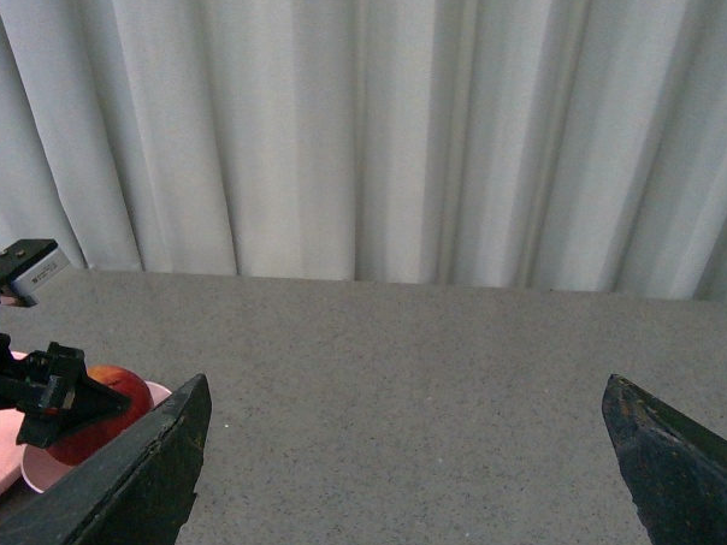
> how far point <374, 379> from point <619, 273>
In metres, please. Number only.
0.444
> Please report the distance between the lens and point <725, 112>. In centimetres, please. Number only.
57.4
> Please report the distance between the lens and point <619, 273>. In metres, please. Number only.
0.729
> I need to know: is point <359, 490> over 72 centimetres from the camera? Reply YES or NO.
NO
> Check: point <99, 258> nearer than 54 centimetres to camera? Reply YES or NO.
NO
